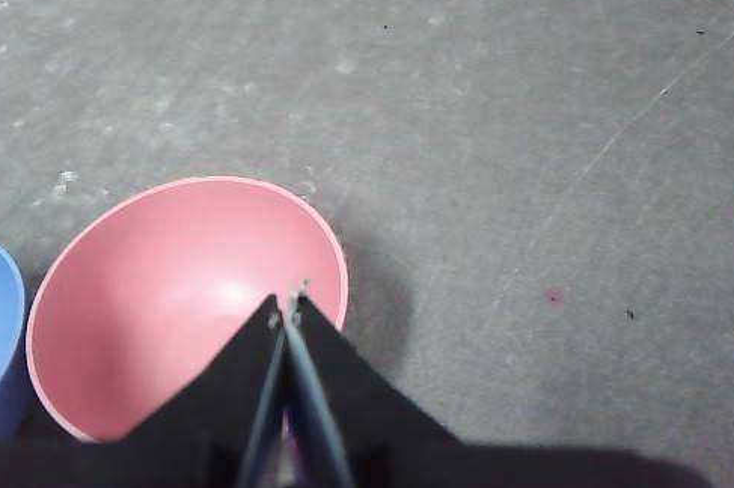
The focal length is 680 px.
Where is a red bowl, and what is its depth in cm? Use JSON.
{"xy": [155, 286], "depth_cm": 38.0}
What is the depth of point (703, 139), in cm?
42.0
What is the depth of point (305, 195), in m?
0.440
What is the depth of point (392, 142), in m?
0.459
